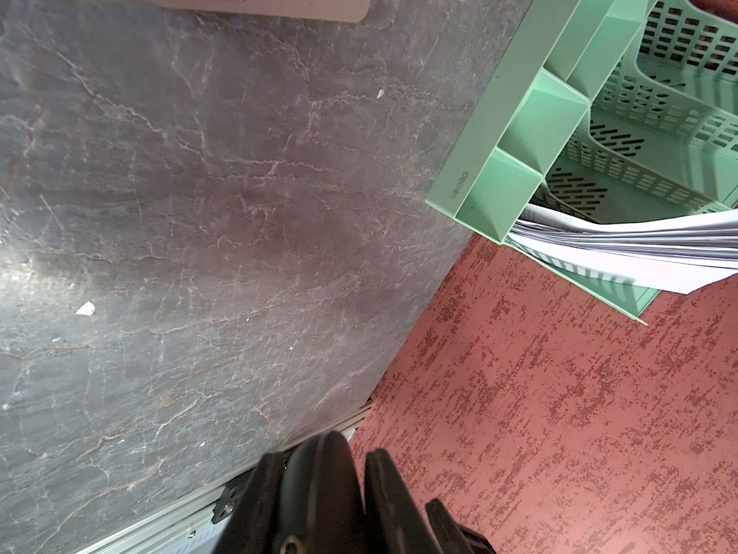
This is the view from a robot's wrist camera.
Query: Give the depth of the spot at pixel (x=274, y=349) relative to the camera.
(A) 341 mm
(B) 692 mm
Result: A
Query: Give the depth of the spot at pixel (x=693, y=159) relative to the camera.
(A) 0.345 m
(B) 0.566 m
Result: B
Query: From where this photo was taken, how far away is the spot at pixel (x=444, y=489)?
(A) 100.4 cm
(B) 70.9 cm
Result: B
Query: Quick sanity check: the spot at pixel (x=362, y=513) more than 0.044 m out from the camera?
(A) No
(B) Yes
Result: B
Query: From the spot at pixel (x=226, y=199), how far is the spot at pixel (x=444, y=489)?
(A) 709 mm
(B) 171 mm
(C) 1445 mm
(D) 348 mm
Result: A
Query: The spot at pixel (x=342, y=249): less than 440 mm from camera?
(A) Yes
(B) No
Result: A
